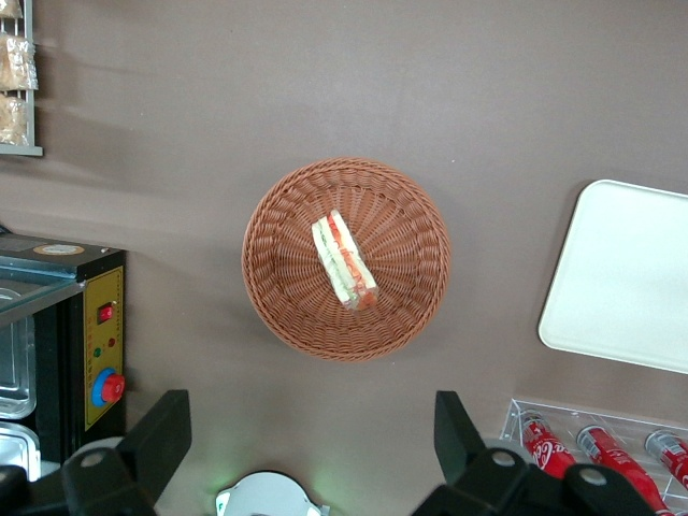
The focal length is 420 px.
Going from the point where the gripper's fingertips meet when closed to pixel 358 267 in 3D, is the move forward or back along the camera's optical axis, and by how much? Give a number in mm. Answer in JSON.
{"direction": "forward", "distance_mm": 375}

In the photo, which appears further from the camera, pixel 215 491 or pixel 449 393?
pixel 215 491

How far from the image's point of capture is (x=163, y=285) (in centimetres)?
66.2

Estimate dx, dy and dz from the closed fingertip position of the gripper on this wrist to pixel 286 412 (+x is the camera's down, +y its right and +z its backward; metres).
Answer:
(0.199, -0.090, -0.540)

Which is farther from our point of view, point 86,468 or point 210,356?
point 210,356

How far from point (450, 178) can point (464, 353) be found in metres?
0.28

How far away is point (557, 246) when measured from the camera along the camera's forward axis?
0.62 meters

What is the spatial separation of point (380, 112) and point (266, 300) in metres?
0.32

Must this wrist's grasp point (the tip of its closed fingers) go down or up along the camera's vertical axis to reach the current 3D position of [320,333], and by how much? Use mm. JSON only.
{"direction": "down", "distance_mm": 55}

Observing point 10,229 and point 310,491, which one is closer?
point 10,229

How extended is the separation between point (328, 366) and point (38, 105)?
584 mm

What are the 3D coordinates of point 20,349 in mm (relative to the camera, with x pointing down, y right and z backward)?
(111, -420, -534)

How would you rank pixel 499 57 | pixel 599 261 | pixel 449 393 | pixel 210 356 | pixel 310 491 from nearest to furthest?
pixel 449 393 → pixel 499 57 → pixel 599 261 → pixel 210 356 → pixel 310 491

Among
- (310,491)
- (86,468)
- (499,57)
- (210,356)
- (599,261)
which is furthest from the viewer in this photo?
(310,491)

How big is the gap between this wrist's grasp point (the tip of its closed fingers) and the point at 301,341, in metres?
0.46

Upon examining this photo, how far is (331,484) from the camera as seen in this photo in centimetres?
73.2

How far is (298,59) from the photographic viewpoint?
1.897 ft

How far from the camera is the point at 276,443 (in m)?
0.72

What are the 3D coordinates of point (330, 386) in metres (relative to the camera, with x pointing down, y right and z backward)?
(0.203, -0.027, -0.689)

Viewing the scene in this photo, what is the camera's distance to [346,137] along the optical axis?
0.60 meters

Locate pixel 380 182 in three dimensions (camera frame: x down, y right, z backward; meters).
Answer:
(-0.114, 0.046, -0.585)

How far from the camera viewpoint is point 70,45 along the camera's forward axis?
586 mm

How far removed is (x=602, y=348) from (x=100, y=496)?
72.9cm

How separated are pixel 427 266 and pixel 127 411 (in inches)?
22.32

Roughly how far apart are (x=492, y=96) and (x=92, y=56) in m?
0.57

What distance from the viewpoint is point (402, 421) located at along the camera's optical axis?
0.70 m

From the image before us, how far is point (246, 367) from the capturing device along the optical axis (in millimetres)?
688
